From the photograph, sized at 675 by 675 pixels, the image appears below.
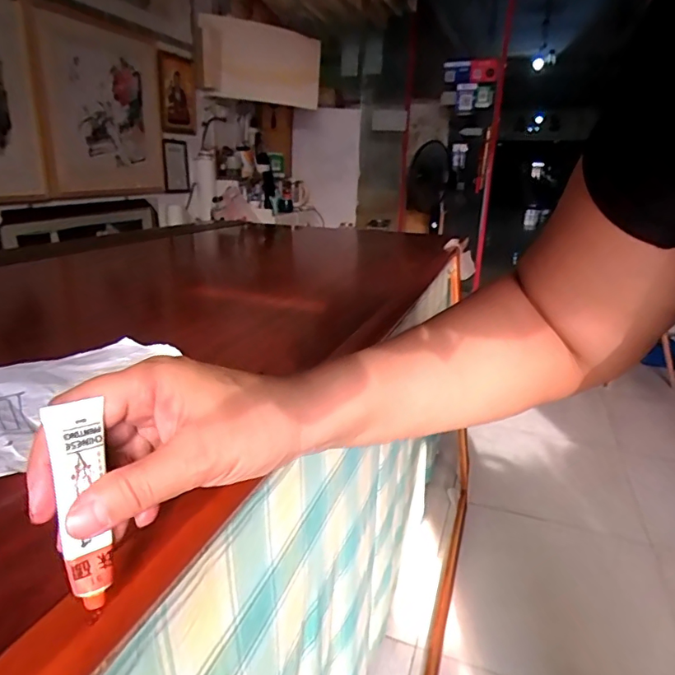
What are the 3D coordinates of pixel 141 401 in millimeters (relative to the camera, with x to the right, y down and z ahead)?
(-91, 30, 230)

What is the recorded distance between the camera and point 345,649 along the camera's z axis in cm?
79.6

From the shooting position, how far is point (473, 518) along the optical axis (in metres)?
1.545

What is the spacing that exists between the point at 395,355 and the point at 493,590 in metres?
1.369

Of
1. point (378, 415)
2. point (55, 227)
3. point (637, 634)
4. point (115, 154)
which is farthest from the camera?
point (115, 154)

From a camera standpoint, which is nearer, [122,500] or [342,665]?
[122,500]

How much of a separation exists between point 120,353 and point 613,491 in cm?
178.0

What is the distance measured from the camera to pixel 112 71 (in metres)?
2.406

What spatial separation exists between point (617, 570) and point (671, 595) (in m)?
0.142

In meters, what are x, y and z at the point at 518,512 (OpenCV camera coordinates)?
(0.584, 0.565, 1.600)

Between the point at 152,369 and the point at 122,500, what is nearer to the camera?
the point at 122,500

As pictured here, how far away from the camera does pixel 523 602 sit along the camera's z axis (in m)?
1.386

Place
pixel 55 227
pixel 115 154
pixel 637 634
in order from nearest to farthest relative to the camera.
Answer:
pixel 637 634
pixel 55 227
pixel 115 154

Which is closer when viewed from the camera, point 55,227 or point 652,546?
point 652,546

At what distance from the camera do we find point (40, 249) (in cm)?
150.2

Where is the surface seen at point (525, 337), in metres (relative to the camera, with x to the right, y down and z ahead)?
(0.120, 0.000, 0.315)

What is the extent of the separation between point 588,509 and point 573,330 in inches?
65.24

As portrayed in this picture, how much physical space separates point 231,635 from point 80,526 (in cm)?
26.5

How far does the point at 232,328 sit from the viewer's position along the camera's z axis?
31.72 inches

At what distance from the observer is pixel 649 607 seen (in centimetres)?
139.6

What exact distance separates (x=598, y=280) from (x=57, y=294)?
1604mm

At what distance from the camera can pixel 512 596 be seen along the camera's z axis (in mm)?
1397

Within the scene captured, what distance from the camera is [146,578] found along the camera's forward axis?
0.845ft
